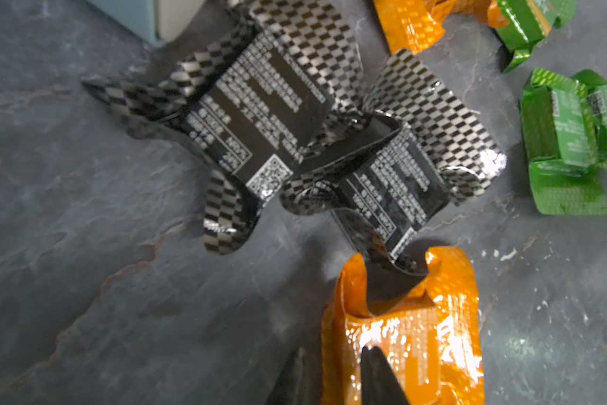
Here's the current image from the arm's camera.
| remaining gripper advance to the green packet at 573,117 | 4.6 inches |
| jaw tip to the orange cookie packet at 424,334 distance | 1.5 inches |
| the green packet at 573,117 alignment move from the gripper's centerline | Right by 5.4 inches, up by 1.3 inches |
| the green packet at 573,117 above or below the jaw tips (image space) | Above |
